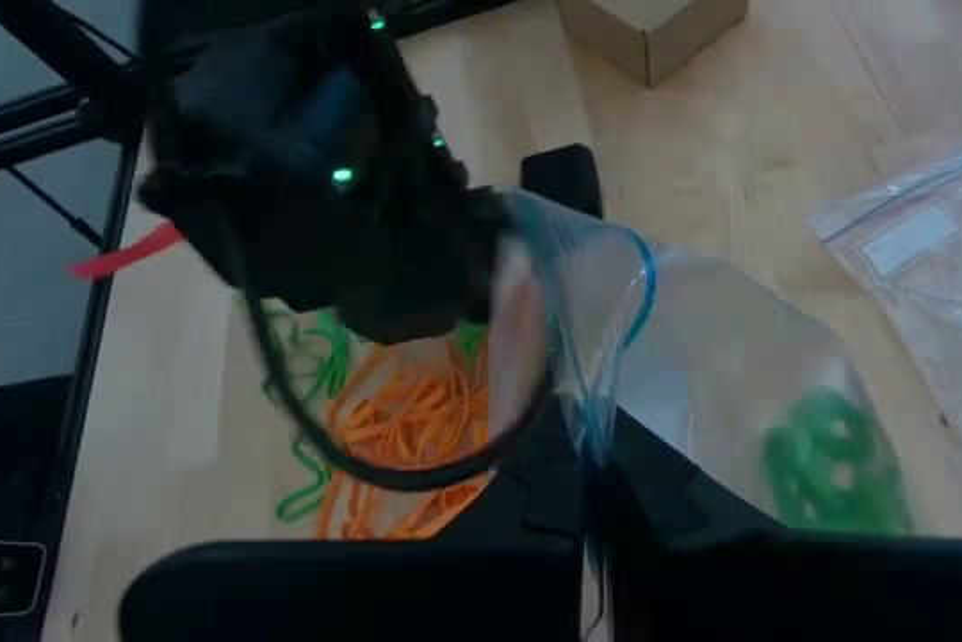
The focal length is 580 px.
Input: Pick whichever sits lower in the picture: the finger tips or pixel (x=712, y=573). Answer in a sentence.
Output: In the picture, pixel (x=712, y=573) appears lower than the finger tips.
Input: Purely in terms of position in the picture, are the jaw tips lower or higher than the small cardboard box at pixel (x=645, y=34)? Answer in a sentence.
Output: The jaw tips are lower in the picture.
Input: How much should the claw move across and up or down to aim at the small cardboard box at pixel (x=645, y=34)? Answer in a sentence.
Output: The offset is 8 centimeters to the right and 10 centimeters up.
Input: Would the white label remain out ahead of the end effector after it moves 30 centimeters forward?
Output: No.
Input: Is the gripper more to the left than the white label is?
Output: Yes.
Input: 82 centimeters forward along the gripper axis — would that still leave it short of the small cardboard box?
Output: No.
